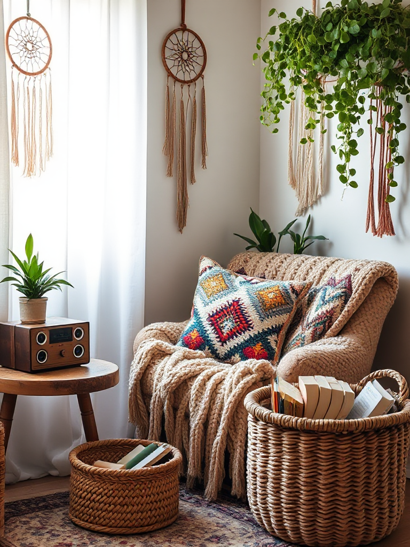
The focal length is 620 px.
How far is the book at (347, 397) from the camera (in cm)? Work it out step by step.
Opposite edges: (345, 382), (343, 419)
Physical span: about 10.3 cm
Span in the image = sqrt((345 - 343)^2 + (419 - 382)^2) = 37 px
Depth = focal length * physical span / span in the image = 620 * 10.3 / 37 = 172.6 cm
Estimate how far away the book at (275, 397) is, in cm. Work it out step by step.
Opposite edges: (276, 377), (275, 412)
Physical span: about 9.8 cm
Span in the image = sqrt((276 - 275)^2 + (412 - 377)^2) = 35 px
Depth = focal length * physical span / span in the image = 620 * 9.8 / 35 = 173.6 cm
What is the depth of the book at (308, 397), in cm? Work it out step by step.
Opposite edges: (307, 376), (310, 418)
Physical span: about 11.5 cm
Span in the image = sqrt((310 - 307)^2 + (418 - 376)^2) = 42 px
Depth = focal length * physical span / span in the image = 620 * 11.5 / 42 = 169.8 cm
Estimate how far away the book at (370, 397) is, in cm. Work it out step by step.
Opposite edges: (377, 380), (347, 419)
Physical span: about 13.6 cm
Span in the image = sqrt((377 - 347)^2 + (419 - 380)^2) = 49 px
Depth = focal length * physical span / span in the image = 620 * 13.6 / 49 = 172.1 cm
